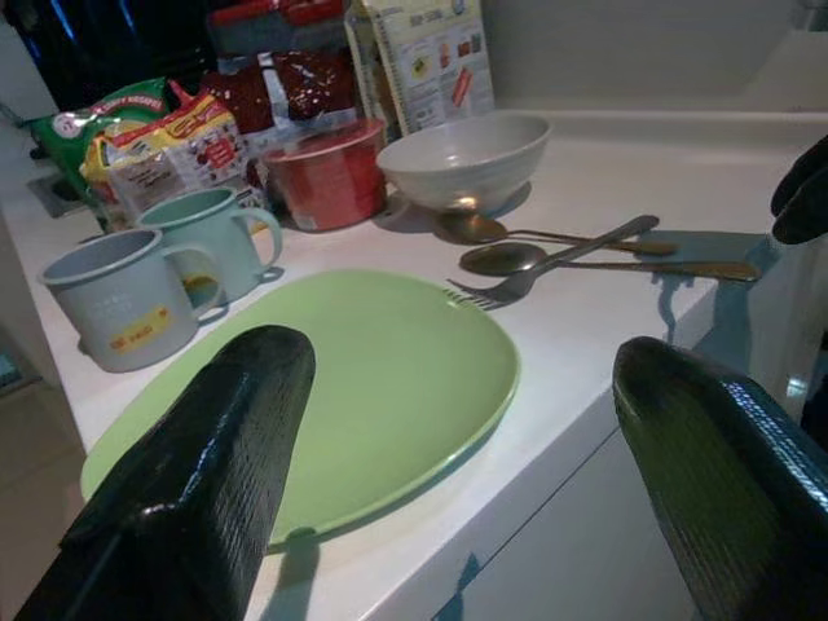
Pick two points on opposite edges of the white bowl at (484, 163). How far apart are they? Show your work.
Actual size: about 12.5 cm
Opposite edges: (394, 183), (542, 151)
Apparent size = sqrt((542 - 394)^2 + (183 - 151)^2) = 151 px
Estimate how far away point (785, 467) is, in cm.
6.1
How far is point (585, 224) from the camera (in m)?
0.42
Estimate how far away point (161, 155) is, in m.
0.48
